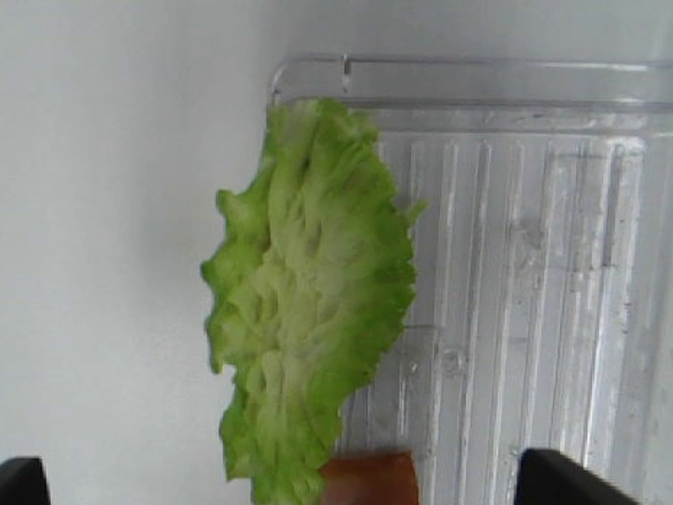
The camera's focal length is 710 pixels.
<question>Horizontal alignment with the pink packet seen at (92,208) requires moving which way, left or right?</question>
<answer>I can't find the pink packet in this picture.</answer>
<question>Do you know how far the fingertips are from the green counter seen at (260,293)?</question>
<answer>This image doesn't seem to have a green counter in it.</answer>
